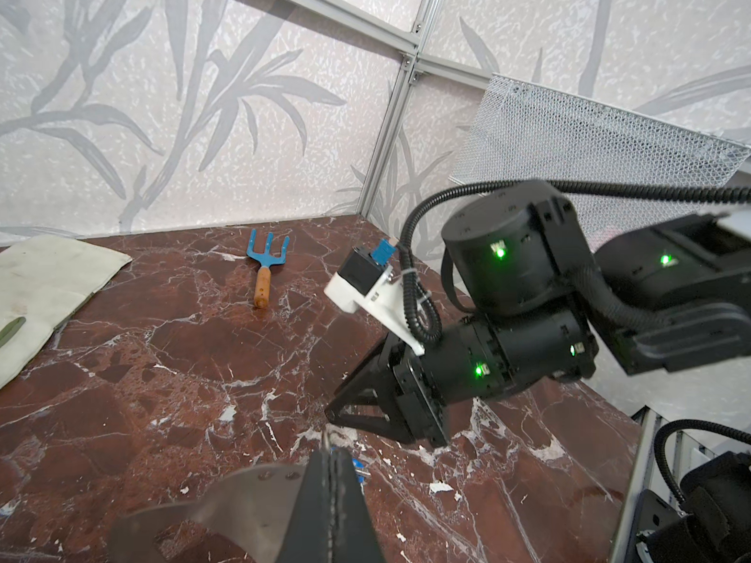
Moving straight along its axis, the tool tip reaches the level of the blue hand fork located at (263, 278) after 409 mm.
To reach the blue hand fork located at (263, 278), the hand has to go left.
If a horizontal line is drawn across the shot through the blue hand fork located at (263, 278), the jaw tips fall below it.
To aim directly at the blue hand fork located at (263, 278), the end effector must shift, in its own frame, down.
